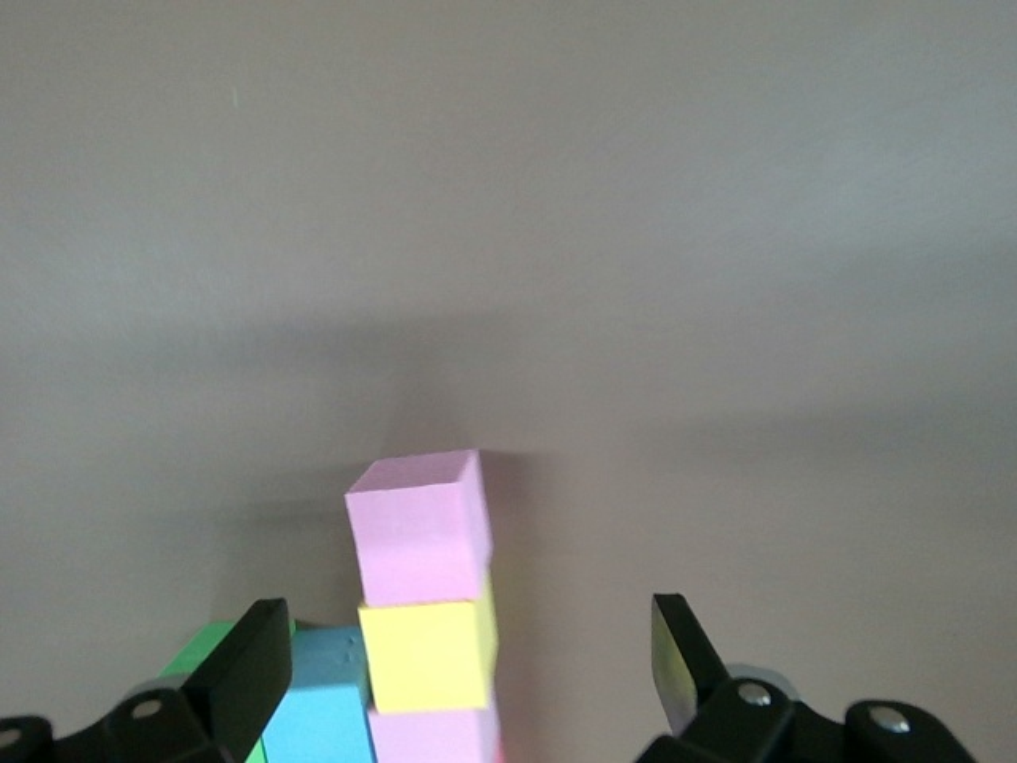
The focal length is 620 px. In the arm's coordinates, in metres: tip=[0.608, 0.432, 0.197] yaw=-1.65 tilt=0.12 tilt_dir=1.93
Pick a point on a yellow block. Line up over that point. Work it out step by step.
Yellow block: at (433, 652)
Where the gripper would land: (526, 429)
Offset right in the image ≈ -0.045 m
Offset up in the image ≈ -0.105 m
Image right, in the arm's axes = (cos(yaw), sin(yaw)) = (cos(-1.65), sin(-1.65)) = (-0.079, -0.997)
Image up, in the arm's axes = (-sin(yaw), cos(yaw)) = (0.997, -0.079)
Move = offset right × image right + offset up × image up = -0.045 × (-0.079, -0.997) + (-0.105) × (0.997, -0.079) = (-0.101, 0.053) m
New position = tip + move = (0.608, 0.432) + (-0.101, 0.053) = (0.507, 0.485) m
Distance to move = √((-0.101)² + 0.053²) = 0.114 m
Already lined up (within 0.02 m)? 0.114 ≥ 0.02, so no
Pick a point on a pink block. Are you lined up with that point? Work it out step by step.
Pink block: at (418, 507)
Where the gripper would land: (526, 429)
Offset right in the image ≈ -0.050 m
Offset up in the image ≈ -0.026 m
Image right, in the arm's axes = (cos(yaw), sin(yaw)) = (cos(-1.65), sin(-1.65)) = (-0.079, -0.997)
Image up, in the arm's axes = (-sin(yaw), cos(yaw)) = (0.997, -0.079)
Move = offset right × image right + offset up × image up = -0.050 × (-0.079, -0.997) + (-0.026) × (0.997, -0.079) = (-0.022, 0.052) m
New position = tip + move = (0.608, 0.432) + (-0.022, 0.052) = (0.586, 0.484) m
Distance to move = √((-0.022)² + 0.052²) = 0.056 m
Lined up (within 0.02 m)? 0.056 ≥ 0.02, so no
